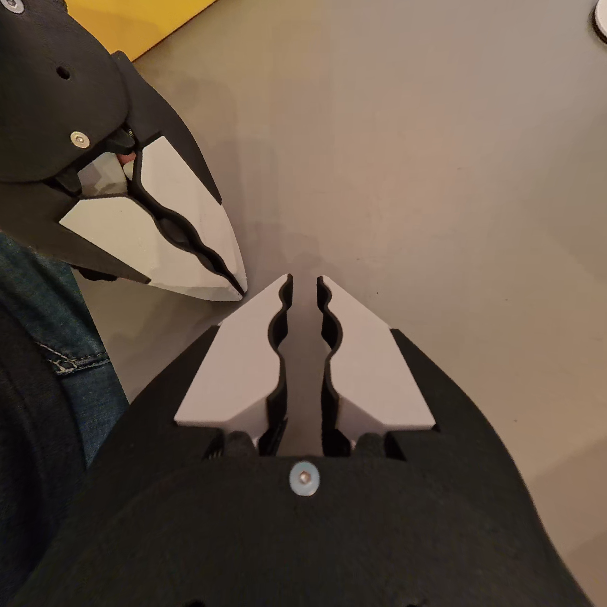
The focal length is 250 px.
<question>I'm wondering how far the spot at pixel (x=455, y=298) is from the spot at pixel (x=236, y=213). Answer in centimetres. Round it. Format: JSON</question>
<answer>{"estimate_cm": 16}</answer>
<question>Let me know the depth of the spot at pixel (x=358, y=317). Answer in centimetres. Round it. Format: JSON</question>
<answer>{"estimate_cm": 10}</answer>
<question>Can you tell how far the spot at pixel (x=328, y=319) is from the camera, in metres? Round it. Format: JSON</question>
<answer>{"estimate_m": 0.10}</answer>
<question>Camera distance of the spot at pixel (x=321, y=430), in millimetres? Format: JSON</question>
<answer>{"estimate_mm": 156}</answer>
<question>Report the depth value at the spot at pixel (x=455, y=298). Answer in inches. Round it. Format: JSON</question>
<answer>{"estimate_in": 6}</answer>
